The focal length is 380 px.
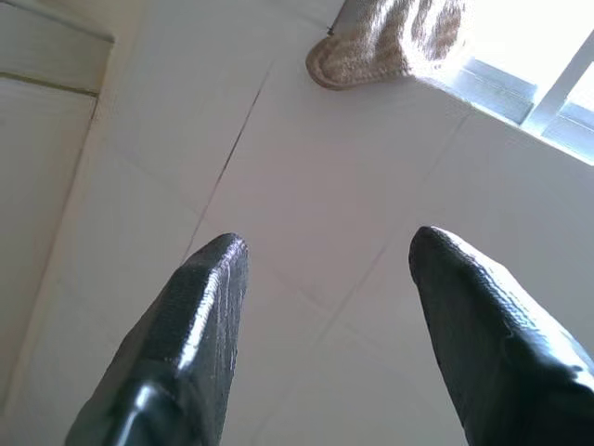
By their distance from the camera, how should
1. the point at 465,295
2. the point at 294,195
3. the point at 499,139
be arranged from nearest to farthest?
the point at 465,295, the point at 499,139, the point at 294,195

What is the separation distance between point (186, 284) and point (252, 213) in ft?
1.28

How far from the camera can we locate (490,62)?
1.319 feet

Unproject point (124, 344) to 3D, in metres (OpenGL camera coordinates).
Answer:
(-0.028, -0.020, -0.061)

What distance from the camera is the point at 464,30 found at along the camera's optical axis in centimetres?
37.8

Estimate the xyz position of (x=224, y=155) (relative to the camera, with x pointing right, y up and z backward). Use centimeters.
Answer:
(-9.1, 7.9, -46.9)

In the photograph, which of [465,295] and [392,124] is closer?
[465,295]

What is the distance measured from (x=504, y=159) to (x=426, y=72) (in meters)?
0.11

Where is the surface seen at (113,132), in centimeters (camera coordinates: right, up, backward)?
(-26.8, 12.6, -54.8)

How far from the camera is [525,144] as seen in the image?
0.34 metres

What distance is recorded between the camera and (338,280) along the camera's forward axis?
16.68 inches

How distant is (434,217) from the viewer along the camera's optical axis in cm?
37.5

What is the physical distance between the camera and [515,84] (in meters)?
0.40

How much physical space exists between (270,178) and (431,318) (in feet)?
1.20

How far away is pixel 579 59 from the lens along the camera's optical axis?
361 millimetres

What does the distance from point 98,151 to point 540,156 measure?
1.866ft

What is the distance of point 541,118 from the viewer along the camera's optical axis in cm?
36.9

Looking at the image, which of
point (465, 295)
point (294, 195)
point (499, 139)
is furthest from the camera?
point (294, 195)

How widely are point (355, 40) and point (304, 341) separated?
33.0 cm

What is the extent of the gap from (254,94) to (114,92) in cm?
23.6

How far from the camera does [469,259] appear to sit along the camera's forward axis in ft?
0.25

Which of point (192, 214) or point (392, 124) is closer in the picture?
point (392, 124)

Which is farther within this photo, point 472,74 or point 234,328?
point 472,74
